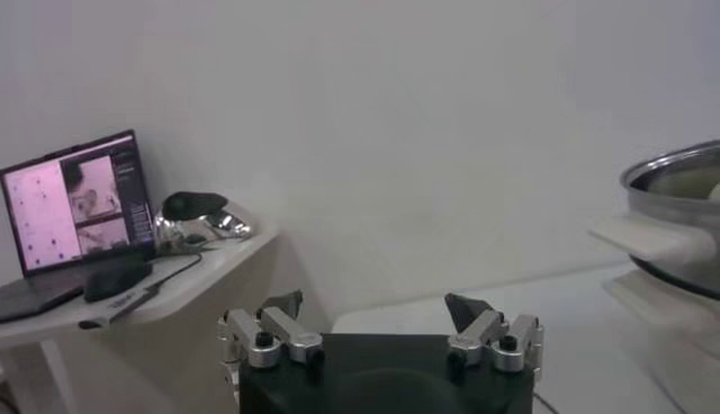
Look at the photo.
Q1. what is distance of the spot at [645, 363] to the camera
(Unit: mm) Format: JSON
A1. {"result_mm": 417}

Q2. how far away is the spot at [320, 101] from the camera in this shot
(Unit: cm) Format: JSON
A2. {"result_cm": 68.5}

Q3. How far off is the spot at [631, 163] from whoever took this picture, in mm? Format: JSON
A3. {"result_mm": 624}

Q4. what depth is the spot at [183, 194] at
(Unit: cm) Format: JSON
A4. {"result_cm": 68.6}

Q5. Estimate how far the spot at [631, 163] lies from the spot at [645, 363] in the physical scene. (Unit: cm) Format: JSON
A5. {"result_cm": 35.4}

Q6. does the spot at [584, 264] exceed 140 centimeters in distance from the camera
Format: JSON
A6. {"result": false}

